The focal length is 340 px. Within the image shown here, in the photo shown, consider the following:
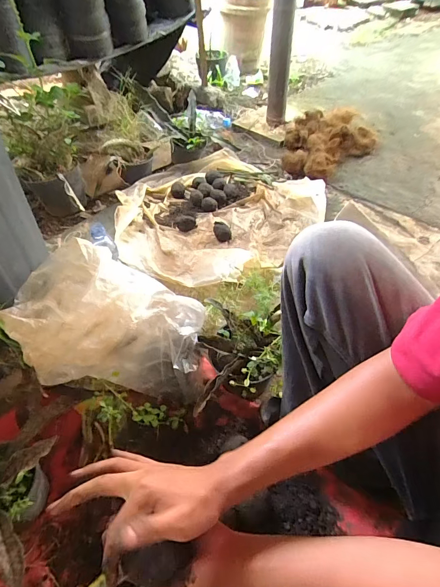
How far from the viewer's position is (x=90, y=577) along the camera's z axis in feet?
1.760

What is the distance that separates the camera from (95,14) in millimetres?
1281

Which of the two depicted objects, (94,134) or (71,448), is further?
(94,134)

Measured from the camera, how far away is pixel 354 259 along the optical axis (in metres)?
0.404

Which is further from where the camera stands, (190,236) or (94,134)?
(94,134)

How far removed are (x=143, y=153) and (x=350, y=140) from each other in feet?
2.657

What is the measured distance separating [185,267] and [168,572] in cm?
70.5

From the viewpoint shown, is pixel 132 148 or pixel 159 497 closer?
pixel 159 497

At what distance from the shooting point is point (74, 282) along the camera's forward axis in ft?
2.102

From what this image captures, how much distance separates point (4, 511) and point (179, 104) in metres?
1.863

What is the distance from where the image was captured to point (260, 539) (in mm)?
344

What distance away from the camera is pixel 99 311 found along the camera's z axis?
0.545m

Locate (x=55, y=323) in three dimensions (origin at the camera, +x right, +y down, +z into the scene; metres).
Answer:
(-0.267, 0.049, 0.554)

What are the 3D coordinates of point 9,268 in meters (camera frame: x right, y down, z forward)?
(-0.395, -0.046, 0.644)

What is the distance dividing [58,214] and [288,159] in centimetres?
85.2

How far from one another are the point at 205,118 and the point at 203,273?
103.9 cm

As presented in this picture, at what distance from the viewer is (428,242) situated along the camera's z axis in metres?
1.020

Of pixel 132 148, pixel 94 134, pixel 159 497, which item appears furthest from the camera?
pixel 94 134

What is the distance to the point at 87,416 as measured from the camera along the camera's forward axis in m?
0.680

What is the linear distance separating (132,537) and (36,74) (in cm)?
141.5

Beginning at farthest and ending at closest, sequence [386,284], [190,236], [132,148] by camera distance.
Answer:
[132,148] > [190,236] > [386,284]

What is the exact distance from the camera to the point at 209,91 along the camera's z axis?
1.785 metres

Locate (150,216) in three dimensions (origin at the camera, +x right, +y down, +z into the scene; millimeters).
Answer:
(-235, -261, 1155)
